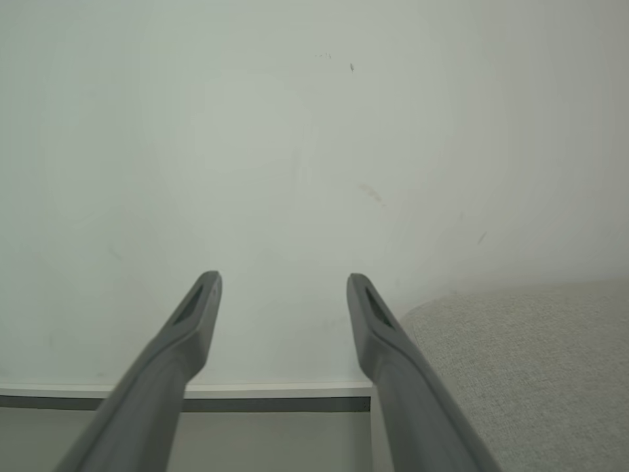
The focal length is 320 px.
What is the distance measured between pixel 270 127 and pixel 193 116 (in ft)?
0.359

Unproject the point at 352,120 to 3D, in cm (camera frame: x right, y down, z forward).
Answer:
(4.8, -15.5, 44.9)

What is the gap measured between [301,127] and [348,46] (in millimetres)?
113

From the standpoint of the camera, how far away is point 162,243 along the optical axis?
0.510 meters

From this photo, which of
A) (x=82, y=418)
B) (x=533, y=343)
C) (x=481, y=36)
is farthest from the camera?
(x=82, y=418)

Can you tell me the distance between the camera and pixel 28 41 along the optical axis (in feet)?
1.343

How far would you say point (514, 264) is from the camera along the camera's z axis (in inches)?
20.46

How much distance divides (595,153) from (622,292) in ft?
0.751

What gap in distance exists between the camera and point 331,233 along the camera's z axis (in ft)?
1.653

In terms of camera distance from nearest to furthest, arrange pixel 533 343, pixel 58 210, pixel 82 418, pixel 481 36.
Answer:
pixel 533 343 < pixel 481 36 < pixel 58 210 < pixel 82 418

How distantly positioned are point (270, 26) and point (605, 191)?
1.692 feet

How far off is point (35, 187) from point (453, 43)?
2.126 ft

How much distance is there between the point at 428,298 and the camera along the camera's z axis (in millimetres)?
542

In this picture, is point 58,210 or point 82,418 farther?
point 82,418

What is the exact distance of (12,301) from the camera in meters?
0.549

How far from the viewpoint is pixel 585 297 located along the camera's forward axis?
323mm

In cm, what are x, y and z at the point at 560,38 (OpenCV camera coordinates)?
(29.9, -24.1, 41.4)

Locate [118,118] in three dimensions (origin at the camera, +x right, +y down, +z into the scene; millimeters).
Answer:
(-285, -172, 445)

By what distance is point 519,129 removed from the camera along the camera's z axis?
1.482 ft

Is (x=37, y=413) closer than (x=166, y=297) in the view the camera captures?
No

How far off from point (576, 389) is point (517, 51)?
1.291 feet

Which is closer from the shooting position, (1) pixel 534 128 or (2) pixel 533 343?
(2) pixel 533 343

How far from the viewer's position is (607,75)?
0.427 m
